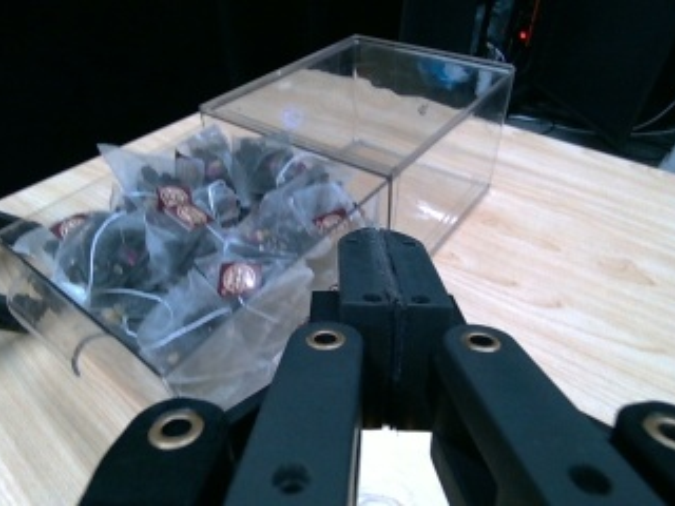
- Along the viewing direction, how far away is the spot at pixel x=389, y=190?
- Depth: 251 millimeters.
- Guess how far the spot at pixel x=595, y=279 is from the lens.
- It's roughly 335 millimeters from the lens.
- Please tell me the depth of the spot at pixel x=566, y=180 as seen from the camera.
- The spot at pixel x=566, y=180 sits about 433 millimeters away.
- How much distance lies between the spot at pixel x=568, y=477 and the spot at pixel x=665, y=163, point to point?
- Somewhere around 1893 millimeters.
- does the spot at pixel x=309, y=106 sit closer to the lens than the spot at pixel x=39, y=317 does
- No
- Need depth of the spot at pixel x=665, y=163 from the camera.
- Close to 1555 millimeters.
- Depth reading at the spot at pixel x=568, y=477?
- Looks like 48 millimeters.
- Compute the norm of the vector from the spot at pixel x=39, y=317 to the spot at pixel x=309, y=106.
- About 262 millimeters, straight-line.
